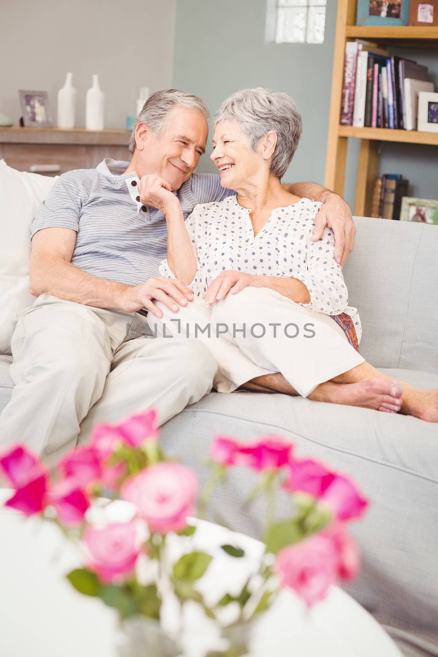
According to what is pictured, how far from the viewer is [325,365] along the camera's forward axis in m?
1.47

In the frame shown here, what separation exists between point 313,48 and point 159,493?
361 cm

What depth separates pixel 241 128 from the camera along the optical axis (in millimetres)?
1873

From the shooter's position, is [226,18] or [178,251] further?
[226,18]

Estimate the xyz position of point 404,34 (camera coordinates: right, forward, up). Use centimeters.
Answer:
(77, 278, 121)

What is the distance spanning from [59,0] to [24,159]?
104 centimetres

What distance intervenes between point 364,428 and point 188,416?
378 mm

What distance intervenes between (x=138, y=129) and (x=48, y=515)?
1.63 m

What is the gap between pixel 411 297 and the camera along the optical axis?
1855 mm

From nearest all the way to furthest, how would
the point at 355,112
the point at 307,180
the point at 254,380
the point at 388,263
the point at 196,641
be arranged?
the point at 196,641 → the point at 254,380 → the point at 388,263 → the point at 355,112 → the point at 307,180

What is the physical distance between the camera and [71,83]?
3.80m

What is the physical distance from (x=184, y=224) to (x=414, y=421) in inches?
34.1

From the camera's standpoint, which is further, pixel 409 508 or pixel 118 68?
pixel 118 68

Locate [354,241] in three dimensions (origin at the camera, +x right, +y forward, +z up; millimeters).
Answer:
(381, 1896, 245)

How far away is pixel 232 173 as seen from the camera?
189 cm

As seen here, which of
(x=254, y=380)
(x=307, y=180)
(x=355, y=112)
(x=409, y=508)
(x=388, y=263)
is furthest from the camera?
(x=307, y=180)

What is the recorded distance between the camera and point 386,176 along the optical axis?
10.5 feet

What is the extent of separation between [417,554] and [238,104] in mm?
1264

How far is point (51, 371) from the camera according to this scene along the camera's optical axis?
1.39 metres

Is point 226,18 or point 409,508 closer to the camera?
point 409,508

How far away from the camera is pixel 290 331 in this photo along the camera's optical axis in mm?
1494

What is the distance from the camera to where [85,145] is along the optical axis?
3.50 metres

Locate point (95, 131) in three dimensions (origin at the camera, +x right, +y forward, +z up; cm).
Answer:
(-64, 349, 102)
